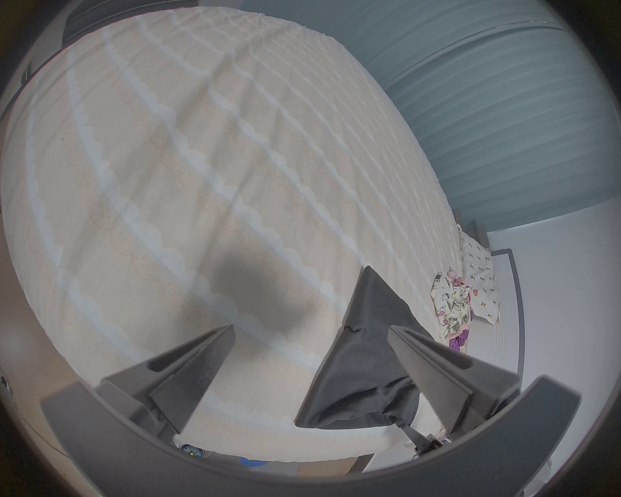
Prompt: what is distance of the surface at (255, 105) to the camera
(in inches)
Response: Approx. 6.8 inches.

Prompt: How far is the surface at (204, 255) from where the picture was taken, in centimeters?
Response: Approx. 12.3 centimeters.

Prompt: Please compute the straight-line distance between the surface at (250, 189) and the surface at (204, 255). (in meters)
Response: Approx. 0.077 meters.

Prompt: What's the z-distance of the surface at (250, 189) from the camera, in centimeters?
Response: Approx. 15.7 centimeters.

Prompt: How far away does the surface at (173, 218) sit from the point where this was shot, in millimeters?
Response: Approx. 111 millimeters.

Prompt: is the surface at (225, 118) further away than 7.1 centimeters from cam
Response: Yes.

